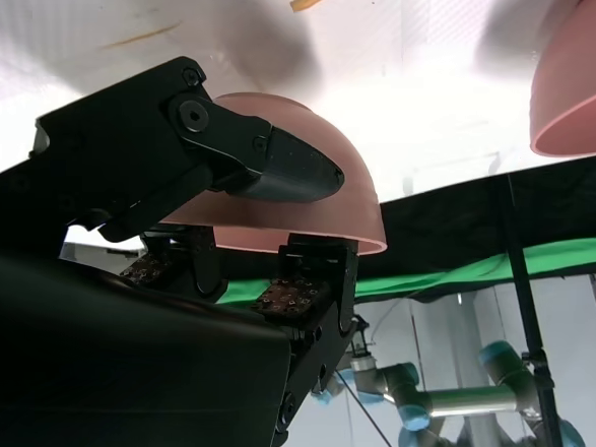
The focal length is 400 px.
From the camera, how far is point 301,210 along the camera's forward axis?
0.131 m

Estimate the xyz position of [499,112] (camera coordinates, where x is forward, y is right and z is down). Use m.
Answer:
(0.304, 0.153, -0.085)

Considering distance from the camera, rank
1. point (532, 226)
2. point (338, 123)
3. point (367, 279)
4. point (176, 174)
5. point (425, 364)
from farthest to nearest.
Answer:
point (425, 364)
point (367, 279)
point (532, 226)
point (338, 123)
point (176, 174)

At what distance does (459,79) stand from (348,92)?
0.229ft

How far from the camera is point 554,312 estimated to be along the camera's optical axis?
162.6 centimetres

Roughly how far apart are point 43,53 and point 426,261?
74.8 centimetres

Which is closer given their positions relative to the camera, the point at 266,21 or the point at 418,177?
the point at 266,21

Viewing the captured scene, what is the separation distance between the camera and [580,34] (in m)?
0.165

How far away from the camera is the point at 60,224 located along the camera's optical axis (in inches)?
2.72

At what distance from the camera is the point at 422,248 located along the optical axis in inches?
31.80

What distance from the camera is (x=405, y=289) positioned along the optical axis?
86.6 cm

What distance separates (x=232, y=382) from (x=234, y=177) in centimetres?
4.7

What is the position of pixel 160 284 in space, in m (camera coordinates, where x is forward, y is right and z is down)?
(0.121, -0.042, 0.019)

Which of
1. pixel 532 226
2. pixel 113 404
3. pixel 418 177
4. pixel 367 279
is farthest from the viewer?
pixel 367 279

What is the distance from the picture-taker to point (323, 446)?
6.701 feet

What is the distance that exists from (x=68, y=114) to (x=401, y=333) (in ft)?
6.484

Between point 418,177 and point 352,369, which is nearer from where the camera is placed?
point 418,177

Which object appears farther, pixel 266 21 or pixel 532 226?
pixel 532 226

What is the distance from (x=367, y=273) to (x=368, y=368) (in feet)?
1.662

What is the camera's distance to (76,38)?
6.55 inches

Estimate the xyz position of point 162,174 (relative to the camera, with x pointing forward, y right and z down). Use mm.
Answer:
(81, -27, -10)

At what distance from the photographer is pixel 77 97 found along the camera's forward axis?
209 millimetres
